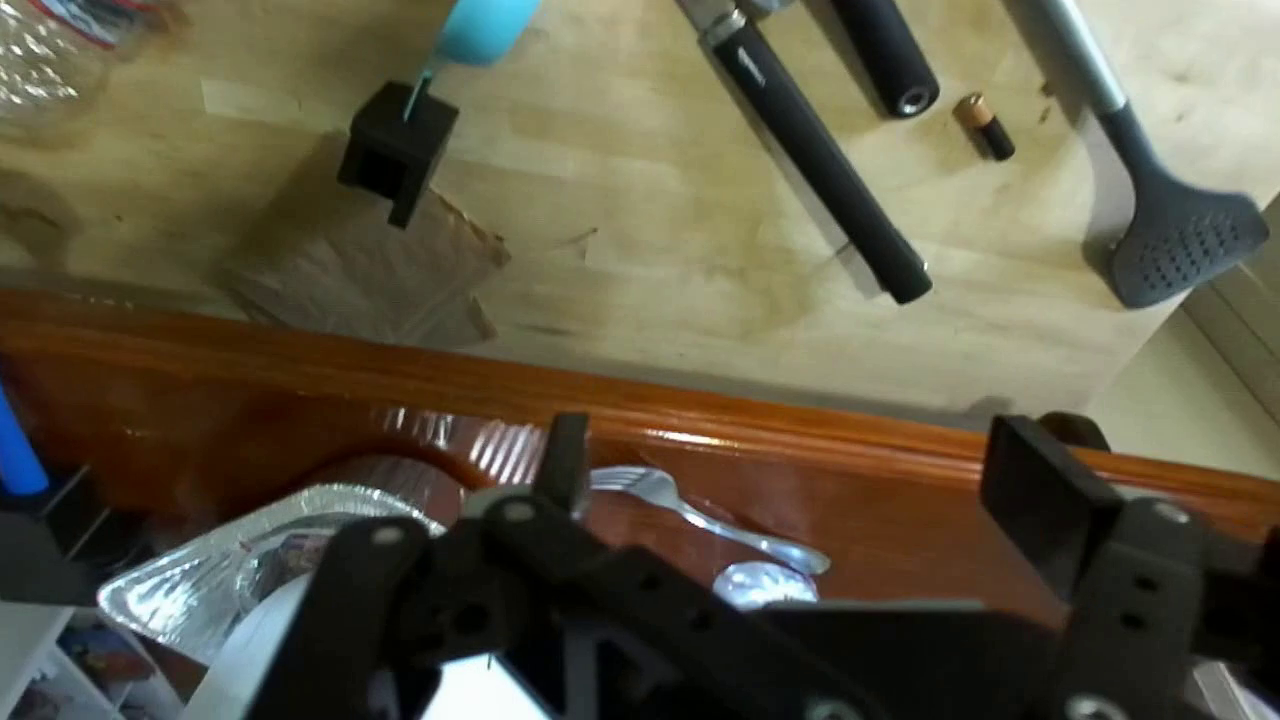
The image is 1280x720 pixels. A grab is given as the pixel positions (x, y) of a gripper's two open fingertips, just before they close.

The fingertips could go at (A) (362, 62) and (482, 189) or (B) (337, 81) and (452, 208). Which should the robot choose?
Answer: B

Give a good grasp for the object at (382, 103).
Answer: [[334, 122], [452, 176]]

